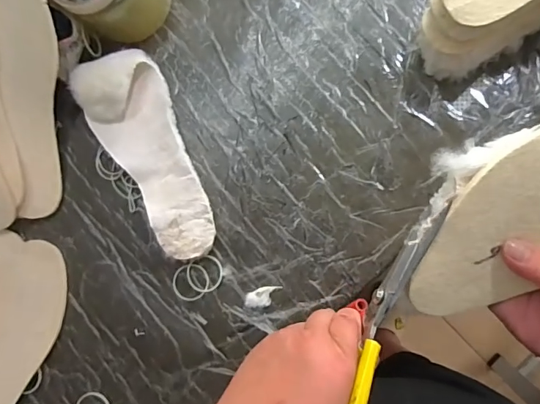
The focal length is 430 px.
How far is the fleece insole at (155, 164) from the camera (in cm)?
48.1
